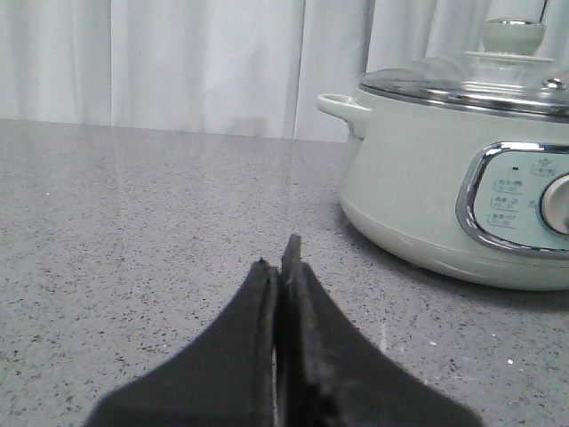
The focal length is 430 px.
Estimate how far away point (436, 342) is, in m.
0.266
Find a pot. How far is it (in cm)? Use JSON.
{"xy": [455, 181], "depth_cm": 29.5}
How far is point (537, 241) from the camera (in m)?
0.282
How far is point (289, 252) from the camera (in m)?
0.133
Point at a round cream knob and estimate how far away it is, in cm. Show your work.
Position in the image: (556, 196)
Edges: (554, 180), (554, 230)
Size in the image = 230 − 180 = 50 px
True size ≈ 3.2 cm
Depth = focal length × true size ÷ size in the image = 430 × 3.2 ÷ 50 = 27.5 cm
